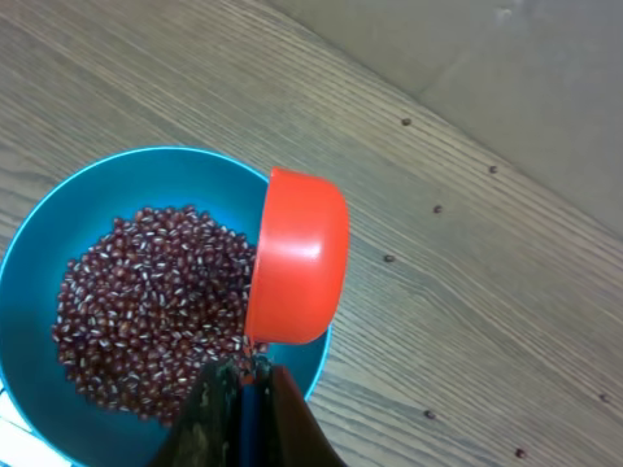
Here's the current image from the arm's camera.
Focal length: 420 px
the orange scoop width (real):
28 mm.
distance between the blue bowl at pixel <162, 177> and the orange scoop at pixel <304, 231>:
146 mm.
approx. length of the orange scoop:
55 mm.
